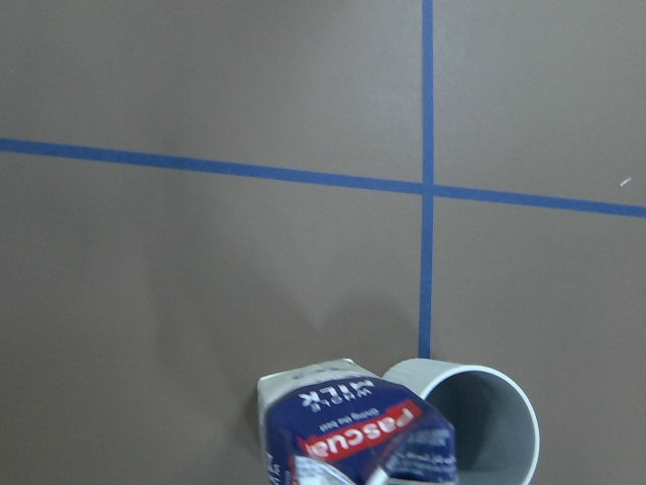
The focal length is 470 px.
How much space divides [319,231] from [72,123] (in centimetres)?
20.7

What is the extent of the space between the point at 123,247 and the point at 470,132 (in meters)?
0.302

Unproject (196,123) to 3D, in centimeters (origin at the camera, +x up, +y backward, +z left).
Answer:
(9.7, -37.4, 10.1)

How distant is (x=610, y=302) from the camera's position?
1.344ft

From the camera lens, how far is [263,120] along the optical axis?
38.3 centimetres

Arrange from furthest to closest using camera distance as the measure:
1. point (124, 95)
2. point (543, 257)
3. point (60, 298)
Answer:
1. point (543, 257)
2. point (124, 95)
3. point (60, 298)

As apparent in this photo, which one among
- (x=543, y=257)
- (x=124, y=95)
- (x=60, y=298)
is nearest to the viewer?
(x=60, y=298)

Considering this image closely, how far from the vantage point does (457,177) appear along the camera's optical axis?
40.3cm

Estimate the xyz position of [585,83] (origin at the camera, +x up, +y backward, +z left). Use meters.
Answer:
(0.152, -0.438, -0.246)

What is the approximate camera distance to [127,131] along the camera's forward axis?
1.194 ft

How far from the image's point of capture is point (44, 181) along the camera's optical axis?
1.145 ft

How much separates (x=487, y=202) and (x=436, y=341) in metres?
0.127

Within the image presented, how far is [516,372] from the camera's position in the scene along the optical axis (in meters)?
0.387

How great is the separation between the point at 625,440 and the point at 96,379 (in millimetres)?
426

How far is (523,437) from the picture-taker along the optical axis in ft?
0.951

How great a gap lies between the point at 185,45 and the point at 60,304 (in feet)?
0.733

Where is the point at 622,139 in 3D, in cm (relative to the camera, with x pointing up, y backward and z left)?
(9.8, -43.6, -27.8)

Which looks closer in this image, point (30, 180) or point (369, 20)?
point (30, 180)

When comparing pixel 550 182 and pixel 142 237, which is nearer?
pixel 142 237

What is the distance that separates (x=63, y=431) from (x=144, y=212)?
0.165 m

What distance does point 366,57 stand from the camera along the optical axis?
406mm

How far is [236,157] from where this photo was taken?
0.375 metres
